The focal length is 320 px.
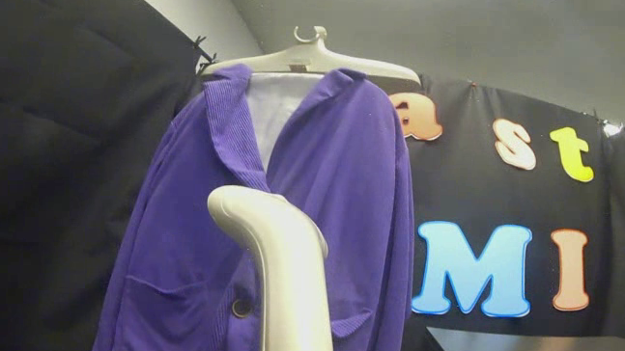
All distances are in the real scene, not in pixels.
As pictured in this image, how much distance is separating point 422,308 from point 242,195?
75.3 cm

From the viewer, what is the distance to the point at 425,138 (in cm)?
102.4

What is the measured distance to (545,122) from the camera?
39.92 inches

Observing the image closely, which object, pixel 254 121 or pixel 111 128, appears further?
pixel 111 128

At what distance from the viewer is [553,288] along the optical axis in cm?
68.2

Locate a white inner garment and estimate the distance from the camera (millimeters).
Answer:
(274, 113), 458 millimeters

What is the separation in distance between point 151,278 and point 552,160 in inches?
49.04

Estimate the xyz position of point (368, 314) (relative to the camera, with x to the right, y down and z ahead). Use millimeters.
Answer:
(63, 170, 307)

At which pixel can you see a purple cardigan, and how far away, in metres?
(209, 257), 0.350 metres

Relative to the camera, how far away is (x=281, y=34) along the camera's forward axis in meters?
2.81

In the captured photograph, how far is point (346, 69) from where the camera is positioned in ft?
1.50

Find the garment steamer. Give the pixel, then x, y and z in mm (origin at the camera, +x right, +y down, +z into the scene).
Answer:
[291,325], at (-8, 65, 108)

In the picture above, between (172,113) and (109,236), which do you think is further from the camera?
(172,113)

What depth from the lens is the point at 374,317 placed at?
31.3cm

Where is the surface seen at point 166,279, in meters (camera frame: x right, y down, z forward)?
(-0.180, 0.140, 0.339)

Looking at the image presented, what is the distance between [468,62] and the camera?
101.78 inches

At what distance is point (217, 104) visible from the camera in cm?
41.0

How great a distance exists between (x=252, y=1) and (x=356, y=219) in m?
2.80

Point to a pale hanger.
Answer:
(313, 56)

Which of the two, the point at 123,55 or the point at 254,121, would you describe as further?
the point at 123,55

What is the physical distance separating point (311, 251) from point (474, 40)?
2.97m
